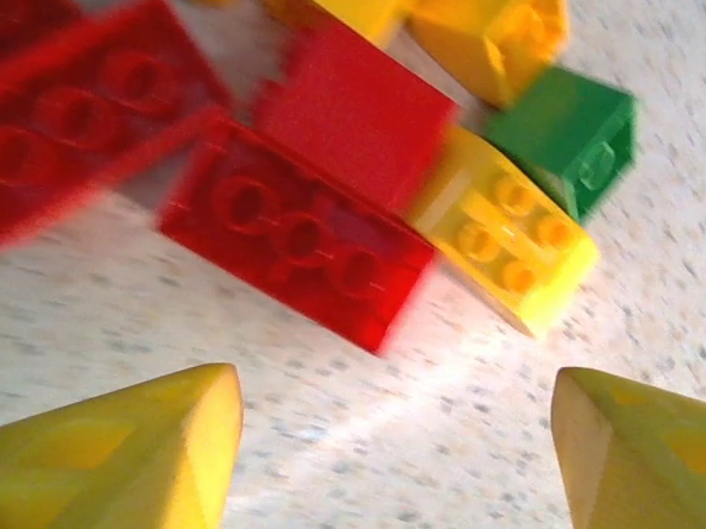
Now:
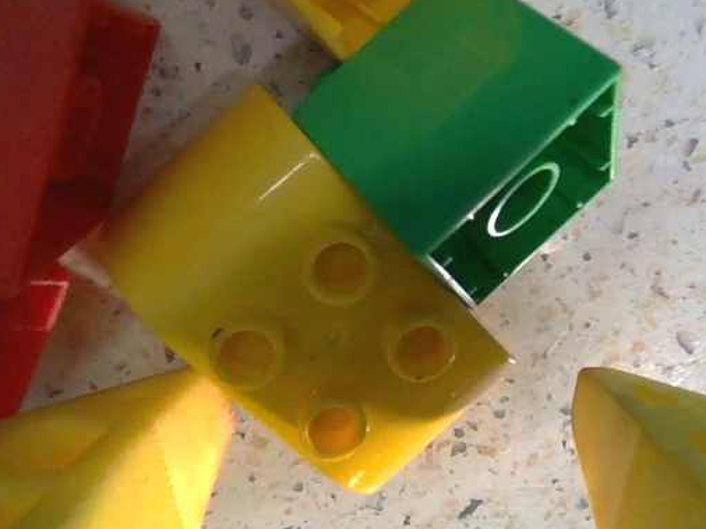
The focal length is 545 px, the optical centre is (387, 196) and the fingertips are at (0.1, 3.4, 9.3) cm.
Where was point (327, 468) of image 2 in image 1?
[516, 302]
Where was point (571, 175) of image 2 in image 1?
[616, 159]
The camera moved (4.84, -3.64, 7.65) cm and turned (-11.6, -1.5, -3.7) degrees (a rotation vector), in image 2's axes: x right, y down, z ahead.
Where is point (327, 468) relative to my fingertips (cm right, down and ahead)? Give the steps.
Same point in image 1: (516, 302)
Lens distortion: small
Without the rotation = (516, 302) rotated by (11.6, 1.5, 3.7) degrees = (525, 199)
Shift in y = 199 - 468 = -269 px
Pixels from centre = 199 - 196 = 3 px
Depth = (focal length · move down - pixels from centre · move ahead) / shift = (545 · (-3.64) - 3 · 7.65) / (-269) = (-1983.8 - 22.95) / (-269) = -2006.75 / (-269) = 7.5 cm
Right of the camera = (x - centre x) · depth / focal length = (327 - 387) · 7.5 / 545 = -0.8 cm
Down from the camera = (y - centre y) · depth / focal length = (468 - 196) · 7.5 / 545 = 3.7 cm
Offset = (right, down, depth) - fingertips = (-0.8, 3.7, 7.5) - (0.1, 3.4, 9.3) = (-0.9, 0.3, -1.8) cm
Would the fingertips close on that exact spot? yes
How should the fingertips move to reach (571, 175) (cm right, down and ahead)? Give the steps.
Same point in image 1: (616, 159)
Lens distortion: small
Without the rotation = (616, 159) rotated by (11.6, 1.5, 3.7) degrees = (646, 60)
Shift in y = 60 - 175 = -115 px
Pixels from centre = 60 - 196 = -136 px
Depth = (focal length · move down - pixels from centre · move ahead) / shift = (545 · (-3.64) - (-136) · 7.65) / (-115) = (-1983.8 - (-1040.4)) / (-115) = -943.4 / (-115) = 8.2 cm
Right of the camera = (x - centre x) · depth / focal length = (571 - 387) · 8.2 / 545 = 2.8 cm
Down from the camera = (y - centre y) · depth / focal length = (175 - 196) · 8.2 / 545 = -0.3 cm
Offset = (right, down, depth) - fingertips = (2.8, -0.3, 8.2) - (0.1, 3.4, 9.3) = (2.7, -3.7, -1.1) cm
Would the fingertips close on that exact spot? no
